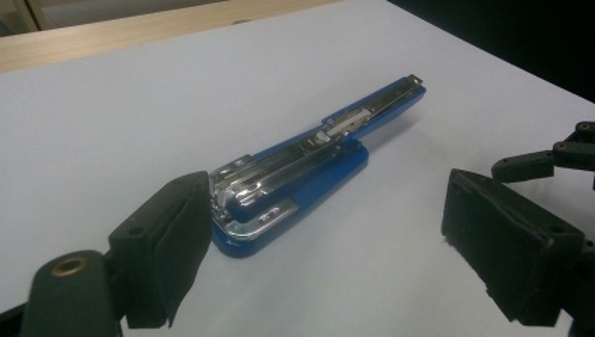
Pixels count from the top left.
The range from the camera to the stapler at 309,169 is 202mm.
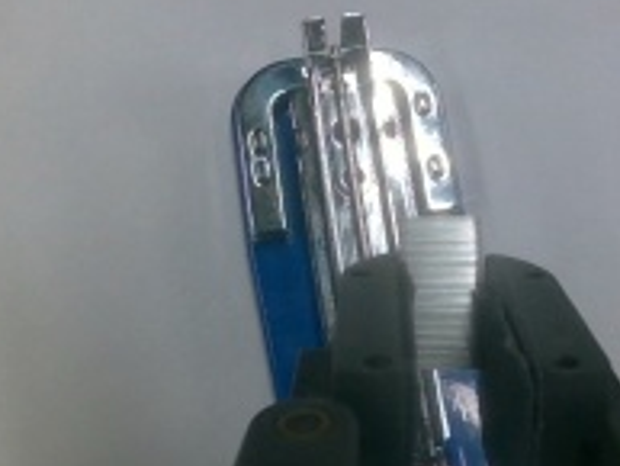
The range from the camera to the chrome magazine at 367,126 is 169mm.
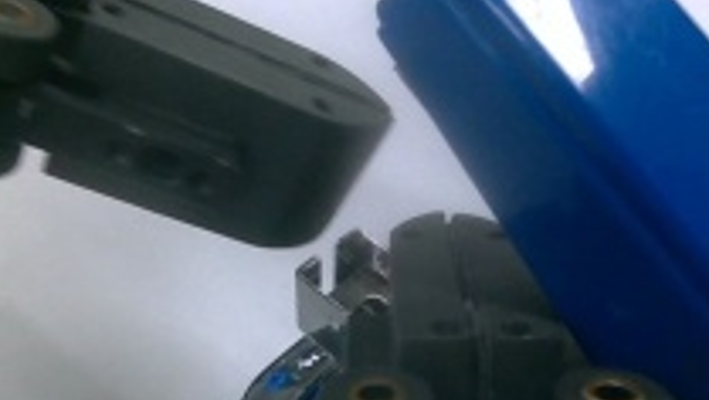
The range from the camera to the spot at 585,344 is 70mm.
